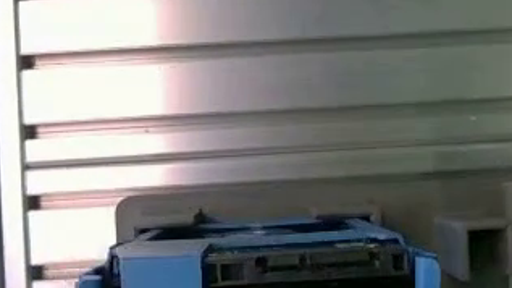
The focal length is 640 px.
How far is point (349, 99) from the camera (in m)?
0.364
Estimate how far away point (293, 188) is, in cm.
36.0
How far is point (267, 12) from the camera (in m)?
0.365
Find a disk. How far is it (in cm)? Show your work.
Pixel: (262, 274)
Opposite edges: (81, 276), (439, 271)
Span in pixels = √((439 - 81)² + (276 - 271)²) = 358 px
Physical span ≈ 11.2 cm
Distance from the camera = focal length · physical span / span in pixels = 640 · 11.2 / 358 = 20.0 cm
